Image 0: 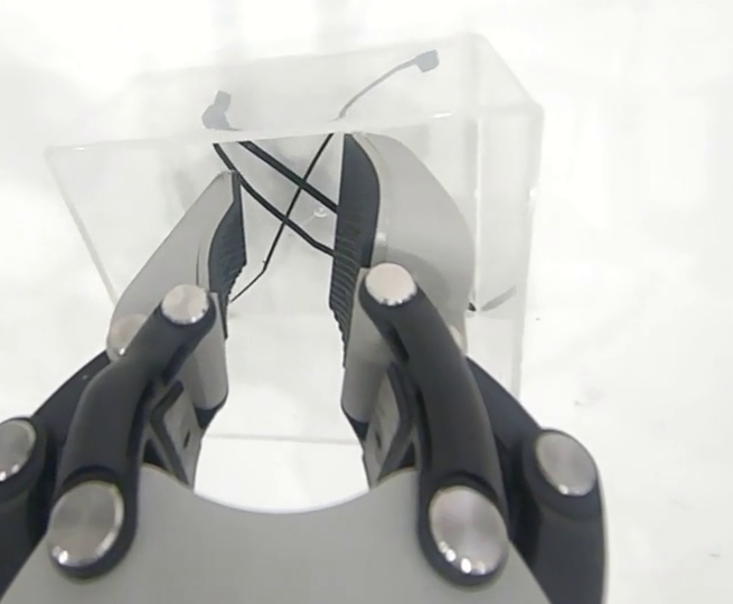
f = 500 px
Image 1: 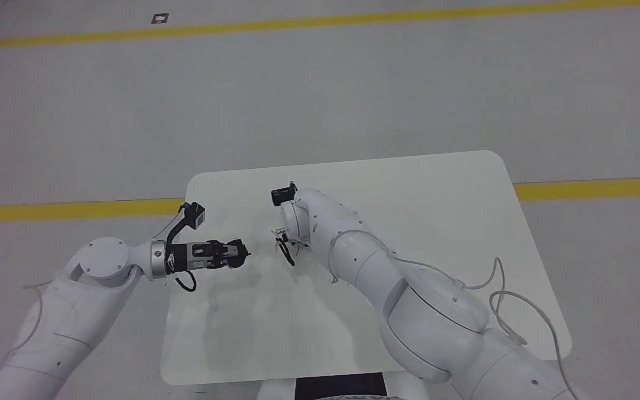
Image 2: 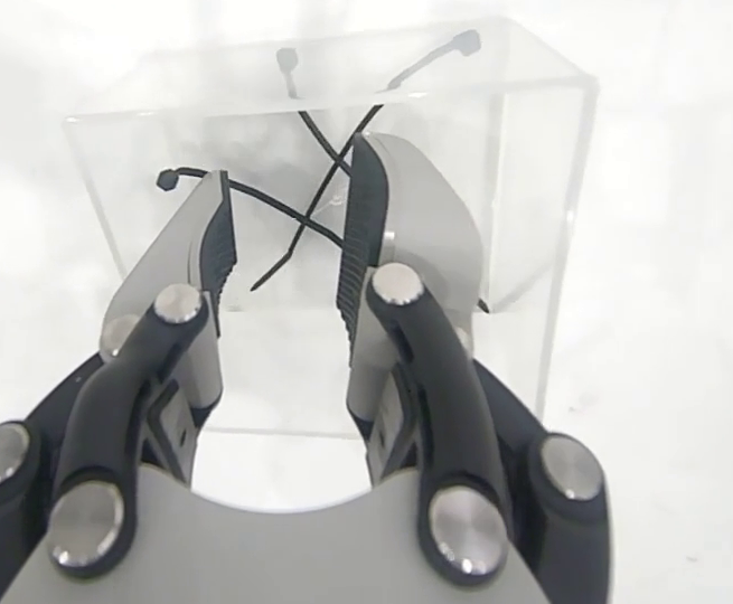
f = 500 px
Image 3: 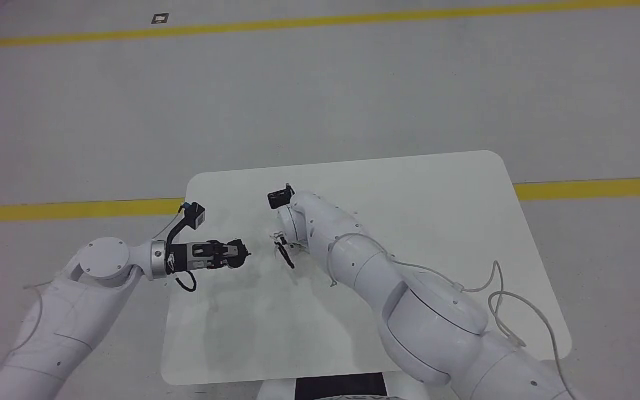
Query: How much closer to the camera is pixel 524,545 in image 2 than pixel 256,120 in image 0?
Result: 50 mm
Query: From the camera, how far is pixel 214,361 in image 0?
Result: 85 mm
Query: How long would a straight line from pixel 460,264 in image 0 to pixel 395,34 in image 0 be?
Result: 59 mm
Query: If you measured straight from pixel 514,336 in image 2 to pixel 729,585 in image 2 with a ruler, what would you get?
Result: 161 mm
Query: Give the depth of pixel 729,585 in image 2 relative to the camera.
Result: 264 mm
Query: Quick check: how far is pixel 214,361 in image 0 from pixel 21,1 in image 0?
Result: 111 mm
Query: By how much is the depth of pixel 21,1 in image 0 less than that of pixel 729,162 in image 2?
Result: 30 mm
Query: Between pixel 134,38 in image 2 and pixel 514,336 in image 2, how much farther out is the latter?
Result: 65 mm
